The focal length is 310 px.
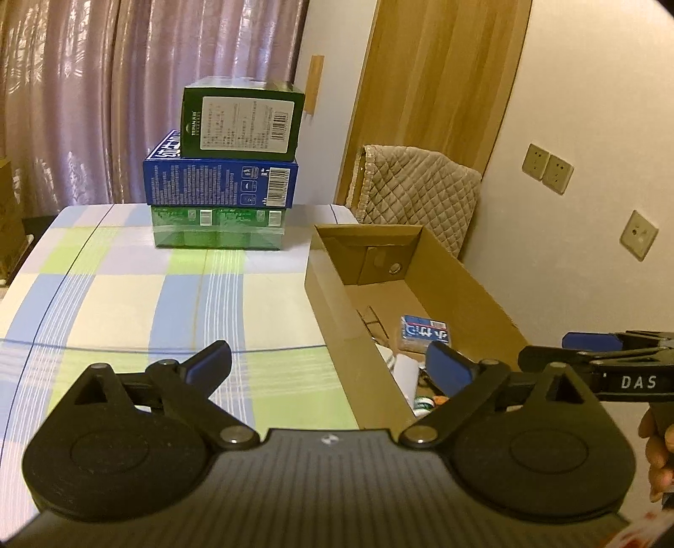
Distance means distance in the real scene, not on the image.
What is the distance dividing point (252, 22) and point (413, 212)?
3.617 ft

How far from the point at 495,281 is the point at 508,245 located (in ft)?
0.425

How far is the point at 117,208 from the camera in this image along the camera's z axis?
0.648 metres

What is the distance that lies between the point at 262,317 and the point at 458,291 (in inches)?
12.42

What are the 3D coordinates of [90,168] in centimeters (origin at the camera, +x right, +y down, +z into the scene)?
(-122.5, -50.7, 120.9)

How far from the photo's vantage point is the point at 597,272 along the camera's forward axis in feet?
1.861

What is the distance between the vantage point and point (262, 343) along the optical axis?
17.44 inches

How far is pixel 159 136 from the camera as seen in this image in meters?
1.259

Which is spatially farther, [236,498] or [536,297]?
[536,297]

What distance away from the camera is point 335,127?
0.816 m

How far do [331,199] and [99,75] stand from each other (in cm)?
128.0

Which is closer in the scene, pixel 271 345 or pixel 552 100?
pixel 271 345

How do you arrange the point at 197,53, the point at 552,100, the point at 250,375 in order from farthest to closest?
1. the point at 197,53
2. the point at 552,100
3. the point at 250,375

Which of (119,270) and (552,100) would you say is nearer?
(119,270)

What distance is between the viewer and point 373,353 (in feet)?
1.014

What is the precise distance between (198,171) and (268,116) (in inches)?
5.95

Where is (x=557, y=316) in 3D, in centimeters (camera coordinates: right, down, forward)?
(61.8, 13.3, 68.9)

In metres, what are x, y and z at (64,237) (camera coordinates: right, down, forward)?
(-0.597, -0.068, 0.517)

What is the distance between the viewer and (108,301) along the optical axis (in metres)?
0.429

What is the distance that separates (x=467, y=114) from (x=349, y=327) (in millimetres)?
759

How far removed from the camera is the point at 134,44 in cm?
92.1

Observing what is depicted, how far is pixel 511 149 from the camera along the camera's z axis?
2.647ft

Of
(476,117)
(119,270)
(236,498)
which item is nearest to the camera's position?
(236,498)
